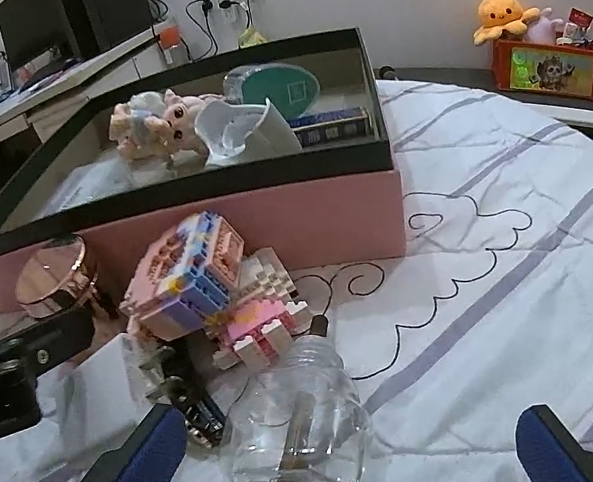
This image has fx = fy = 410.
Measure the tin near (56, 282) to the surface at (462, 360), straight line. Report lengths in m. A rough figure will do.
0.17 metres
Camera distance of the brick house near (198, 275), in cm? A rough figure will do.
14 centimetres
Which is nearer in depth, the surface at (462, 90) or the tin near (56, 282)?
the tin near (56, 282)
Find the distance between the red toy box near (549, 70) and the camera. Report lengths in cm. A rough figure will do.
92 centimetres
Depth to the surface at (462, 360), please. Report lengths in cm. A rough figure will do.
14 centimetres
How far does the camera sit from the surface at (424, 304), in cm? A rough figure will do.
16 centimetres
